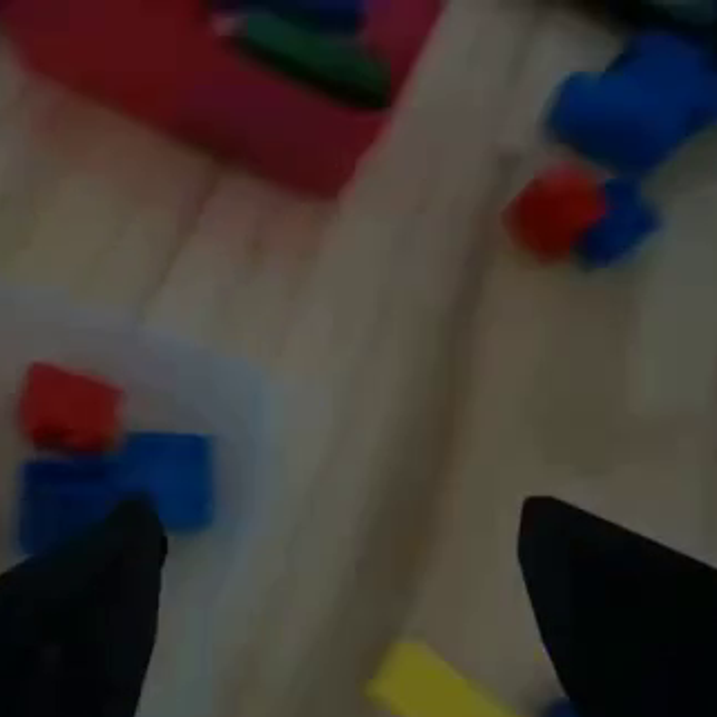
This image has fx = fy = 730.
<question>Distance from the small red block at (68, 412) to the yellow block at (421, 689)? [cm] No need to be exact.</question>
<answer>Around 16 cm.</answer>
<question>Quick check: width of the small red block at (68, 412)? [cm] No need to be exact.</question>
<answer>Looks like 3 cm.</answer>
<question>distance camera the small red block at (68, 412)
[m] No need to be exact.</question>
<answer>The camera is 0.24 m from the small red block at (68, 412).</answer>
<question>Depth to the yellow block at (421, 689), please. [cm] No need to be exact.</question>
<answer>Somewhere near 25 cm.</answer>
